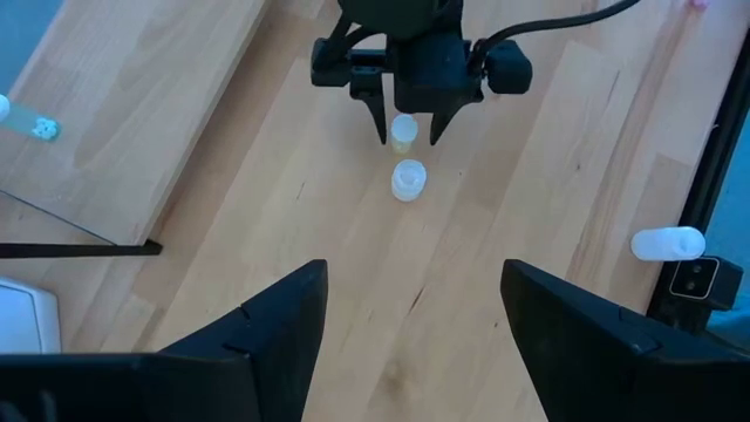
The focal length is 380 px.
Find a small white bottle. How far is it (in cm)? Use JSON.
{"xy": [670, 244], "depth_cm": 36.3}
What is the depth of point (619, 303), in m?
0.408
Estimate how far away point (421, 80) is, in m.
0.260
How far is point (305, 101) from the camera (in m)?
0.436
